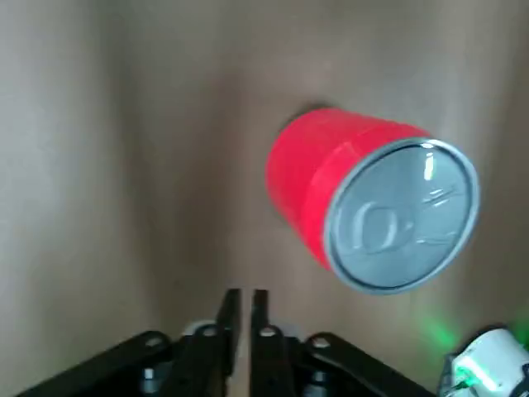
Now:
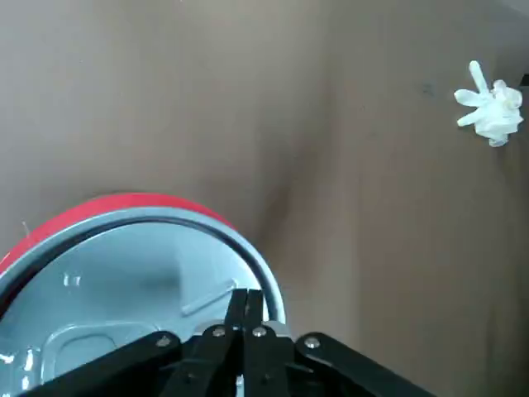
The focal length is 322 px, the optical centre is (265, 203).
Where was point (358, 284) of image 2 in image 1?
[489, 188]
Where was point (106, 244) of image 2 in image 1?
[397, 158]
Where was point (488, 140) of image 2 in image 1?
out of view
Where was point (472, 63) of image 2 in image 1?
out of view
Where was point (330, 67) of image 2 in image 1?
out of view
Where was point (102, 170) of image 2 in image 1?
[313, 89]
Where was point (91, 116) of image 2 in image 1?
[308, 43]
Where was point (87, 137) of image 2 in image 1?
[304, 62]
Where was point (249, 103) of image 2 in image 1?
[430, 22]
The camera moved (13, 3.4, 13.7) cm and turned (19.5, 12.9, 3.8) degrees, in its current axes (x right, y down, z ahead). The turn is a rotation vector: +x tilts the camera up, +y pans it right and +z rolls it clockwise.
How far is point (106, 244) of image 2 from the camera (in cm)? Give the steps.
Match in image 1: (397, 158)
Lens distortion: small
Corrected for the turn = (397, 158) rotated by (-19.5, -12.9, -3.8) degrees = (319, 263)
Disparity in x = 319 - 106 = 213 px
Pixels from centre = 319 - 265 = 54 px
Depth = (focal length * move right - pixels from centre * move ahead) / disparity = (322 * 13 - 54 * 13.7) / 213 = (4186 - 739.8) / 213 = 3446.2 / 213 = 16.2 cm
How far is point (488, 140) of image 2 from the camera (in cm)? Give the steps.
Match in image 1: out of view, so can't triangulate
Depth: about 64.7 cm
